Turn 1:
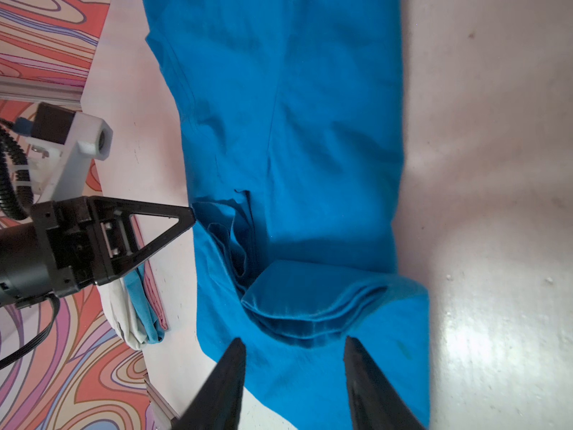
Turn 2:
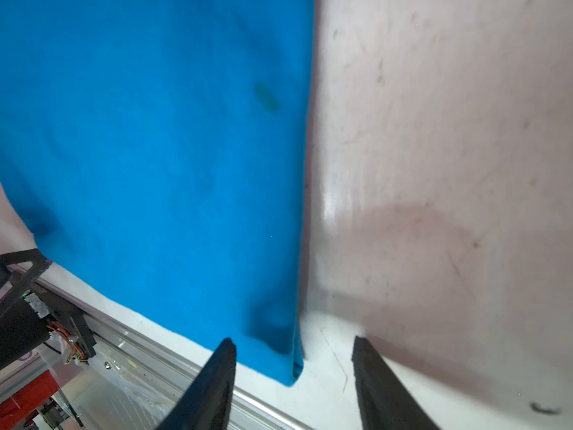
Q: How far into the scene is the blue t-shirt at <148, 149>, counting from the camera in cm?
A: 9.2cm
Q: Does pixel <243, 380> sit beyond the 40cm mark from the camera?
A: No
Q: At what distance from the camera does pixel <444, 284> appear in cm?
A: 7.4cm
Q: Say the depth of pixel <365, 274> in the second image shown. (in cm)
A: 8.7cm
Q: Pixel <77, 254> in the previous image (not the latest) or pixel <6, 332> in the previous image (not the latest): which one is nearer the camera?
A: Pixel <77, 254> in the previous image (not the latest)
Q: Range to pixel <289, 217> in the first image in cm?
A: 16.3cm
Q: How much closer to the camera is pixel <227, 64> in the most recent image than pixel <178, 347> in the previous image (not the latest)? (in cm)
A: 37.3cm
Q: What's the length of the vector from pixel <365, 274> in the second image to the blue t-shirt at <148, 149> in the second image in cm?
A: 9.1cm
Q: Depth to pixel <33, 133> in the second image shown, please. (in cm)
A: 13.1cm
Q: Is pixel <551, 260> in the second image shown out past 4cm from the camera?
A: Yes
